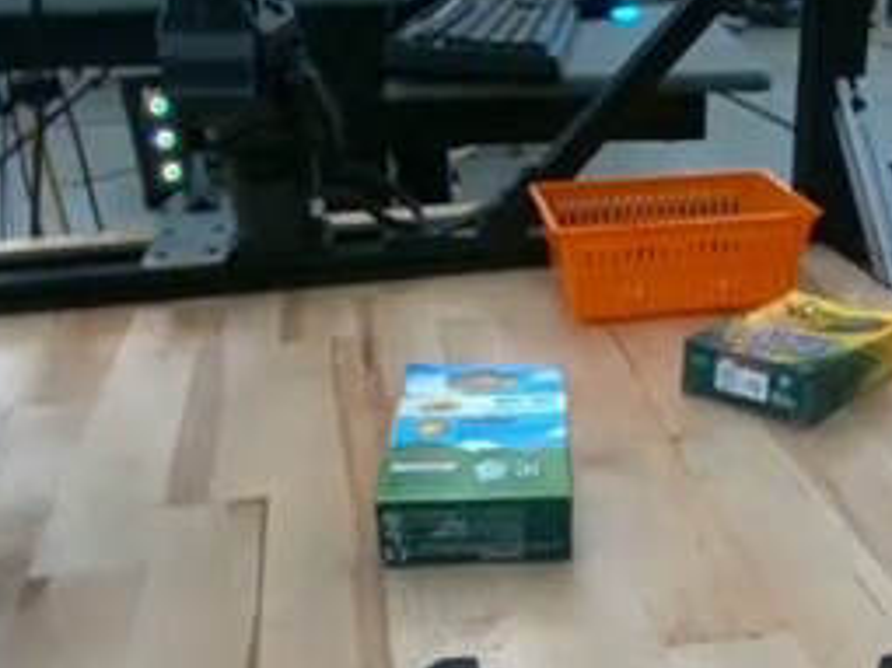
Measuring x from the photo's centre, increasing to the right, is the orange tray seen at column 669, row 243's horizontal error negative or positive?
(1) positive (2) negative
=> (1)
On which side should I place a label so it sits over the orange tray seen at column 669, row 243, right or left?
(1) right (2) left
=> (1)
